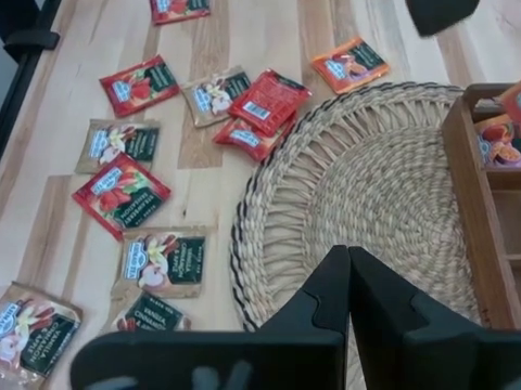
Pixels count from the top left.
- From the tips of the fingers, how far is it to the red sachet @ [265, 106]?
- 304 millimeters.
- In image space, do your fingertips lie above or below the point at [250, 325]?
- Above.
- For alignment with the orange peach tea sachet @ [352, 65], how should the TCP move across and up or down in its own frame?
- Right by 34 millimeters; up by 57 millimeters.
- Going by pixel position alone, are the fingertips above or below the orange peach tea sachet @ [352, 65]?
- Below.
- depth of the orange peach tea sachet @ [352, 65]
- 423 millimeters.
